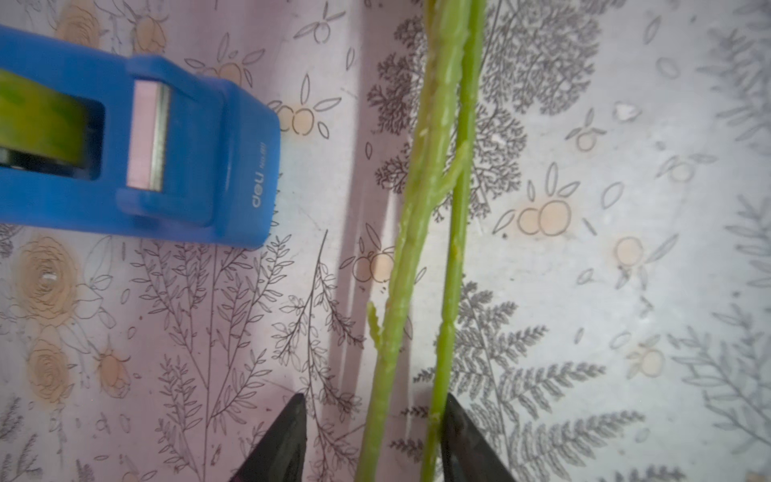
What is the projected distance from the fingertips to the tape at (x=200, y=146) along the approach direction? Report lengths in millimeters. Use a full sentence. The axial distance from the jaws to the tape at (x=200, y=146) is 19 millimeters.
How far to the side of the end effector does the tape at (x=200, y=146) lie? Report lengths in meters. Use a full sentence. Lining my fingers up with the tape at (x=200, y=146) takes a sideways move of 0.050 meters left.
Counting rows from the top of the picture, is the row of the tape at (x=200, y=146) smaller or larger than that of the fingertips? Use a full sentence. The row number is smaller for the tape at (x=200, y=146).
